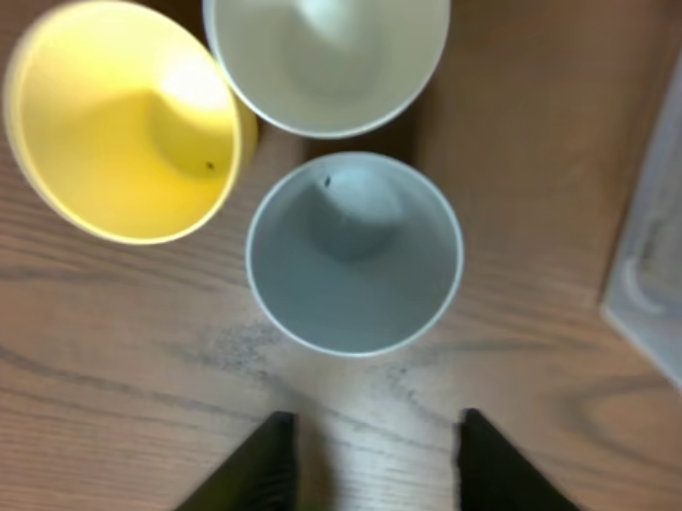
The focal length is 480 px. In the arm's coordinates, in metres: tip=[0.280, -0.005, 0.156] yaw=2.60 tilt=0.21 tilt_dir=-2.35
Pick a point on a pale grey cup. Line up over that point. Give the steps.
Pale grey cup: at (354, 253)
Where the gripper would land: (347, 251)
Offset right in the picture ≈ 0.003 m
Offset up in the picture ≈ -0.002 m
Picture right, in the arm's axes = (cos(yaw), sin(yaw)) = (cos(2.60), sin(2.60)) = (-0.857, 0.516)
Picture up, in the arm's axes = (-sin(yaw), cos(yaw)) = (-0.516, -0.857)
Move = offset right × picture right + offset up × picture up = 0.003 × (-0.857, 0.516) + (-0.002) × (-0.516, -0.857) = (-0.002, 0.003) m
New position = tip + move = (0.280, -0.005) + (-0.002, 0.003) = (0.278, -0.002) m
Length of the move = √((-0.002)² + 0.003²) = 0.004 m
Already lined up (within 0.02 m)? 0.004 < 0.02, so yes
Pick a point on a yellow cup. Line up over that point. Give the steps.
Yellow cup: at (119, 116)
Where the gripper would land: (347, 251)
Offset right in the picture ≈ -0.102 m
Offset up in the picture ≈ 0.067 m
Picture right, in the arm's axes = (cos(yaw), sin(yaw)) = (cos(2.60), sin(2.60)) = (-0.857, 0.516)
Picture up, in the arm's axes = (-sin(yaw), cos(yaw)) = (-0.516, -0.857)
Move = offset right × picture right + offset up × picture up = -0.102 × (-0.857, 0.516) + 0.067 × (-0.516, -0.857) = (0.053, -0.110) m
New position = tip + move = (0.280, -0.005) + (0.053, -0.110) = (0.333, -0.115) m
Length of the move = √(0.053² + (-0.110)²) = 0.122 m
Already lined up (within 0.02 m)? 0.122 ≥ 0.02, so no
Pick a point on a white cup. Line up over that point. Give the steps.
White cup: at (325, 59)
Where the gripper would land: (347, 251)
Offset right in the picture ≈ -0.011 m
Offset up in the picture ≈ 0.095 m
Picture right, in the arm's axes = (cos(yaw), sin(yaw)) = (cos(2.60), sin(2.60)) = (-0.857, 0.516)
Picture up, in the arm's axes = (-sin(yaw), cos(yaw)) = (-0.516, -0.857)
Move = offset right × picture right + offset up × picture up = -0.011 × (-0.857, 0.516) + 0.095 × (-0.516, -0.857) = (-0.040, -0.087) m
New position = tip + move = (0.280, -0.005) + (-0.040, -0.087) = (0.240, -0.092) m
Length of the move = √((-0.040)² + (-0.087)²) = 0.096 m
Already lined up (within 0.02 m)? 0.096 ≥ 0.02, so no
